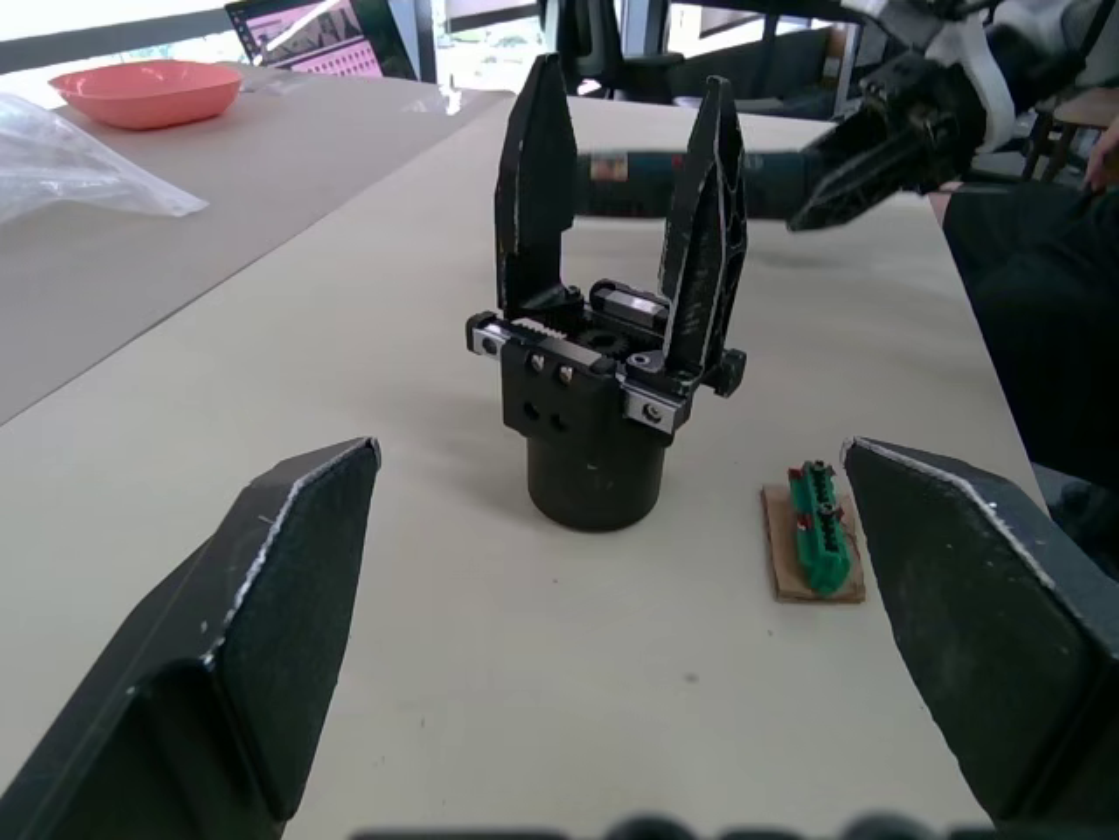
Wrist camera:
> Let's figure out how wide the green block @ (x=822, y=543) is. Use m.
0.013 meters or so.
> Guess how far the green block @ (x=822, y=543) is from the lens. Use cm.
About 20.8 centimeters.
